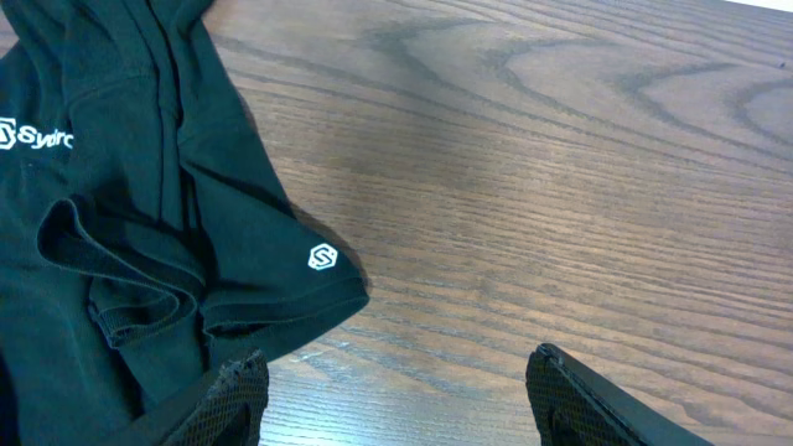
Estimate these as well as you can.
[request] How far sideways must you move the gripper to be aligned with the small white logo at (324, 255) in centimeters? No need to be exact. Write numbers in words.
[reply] Left: five centimetres.
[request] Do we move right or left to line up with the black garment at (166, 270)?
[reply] Left.
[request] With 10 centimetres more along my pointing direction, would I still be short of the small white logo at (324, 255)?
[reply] Yes.
